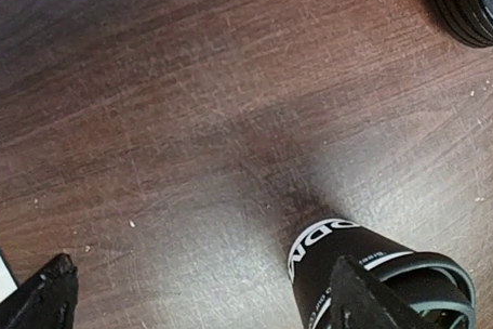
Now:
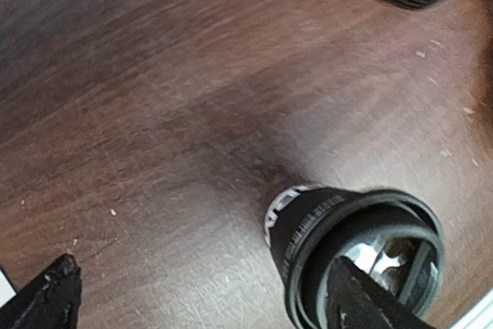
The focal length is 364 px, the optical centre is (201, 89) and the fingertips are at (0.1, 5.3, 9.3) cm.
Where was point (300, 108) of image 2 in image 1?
[343, 138]
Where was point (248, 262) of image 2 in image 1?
[265, 289]
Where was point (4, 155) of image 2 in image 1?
[21, 149]
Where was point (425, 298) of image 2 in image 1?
out of view
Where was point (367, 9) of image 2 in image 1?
[426, 39]
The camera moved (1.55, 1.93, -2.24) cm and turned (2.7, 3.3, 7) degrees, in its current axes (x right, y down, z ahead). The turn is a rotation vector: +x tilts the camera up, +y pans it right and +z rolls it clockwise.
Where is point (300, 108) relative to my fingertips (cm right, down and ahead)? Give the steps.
Same point in image 1: (343, 138)
Lens distortion: small
With the camera's turn undone = (343, 138) rotated by (-2.7, -3.3, -7) degrees = (326, 138)
Parallax in y = 138 - 108 = 30 px
Pixels from centre = 138 - 89 = 49 px
Depth = (focal length * move down - pixels from centre * move ahead) / parallax = (364 * 1.93 - 49 * (-2.24)) / 30 = (702.52 - (-109.76)) / 30 = 812.28 / 30 = 27.1 cm
Right of the camera ≈ 7.6 cm
Down from the camera ≈ 1.4 cm
Offset = (right, down, depth) - fingertips = (7.6, 1.4, 27.1) - (0.1, 5.3, 9.3) = (7.5, -3.9, 17.8) cm
Between the fingers? no
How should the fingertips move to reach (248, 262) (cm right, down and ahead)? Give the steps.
Same point in image 1: (265, 289)
Lens distortion: too large to triangulate
Depth by eye ≈ 25.2 cm
Right of the camera ≈ 3.5 cm
Down from the camera ≈ 13.0 cm
Offset = (right, down, depth) - fingertips = (3.5, 13.0, 25.2) - (0.1, 5.3, 9.3) = (3.4, 7.7, 15.9) cm
Between the fingers? no
